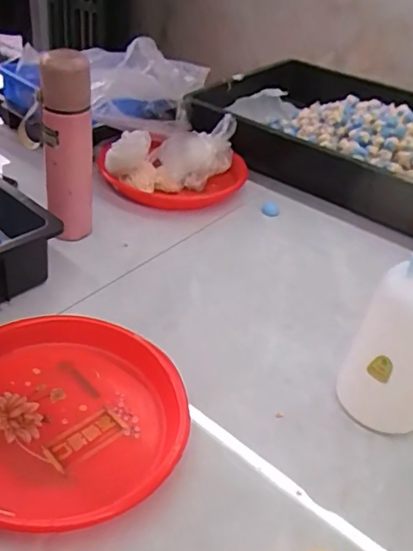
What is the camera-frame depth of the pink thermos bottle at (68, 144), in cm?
71.9
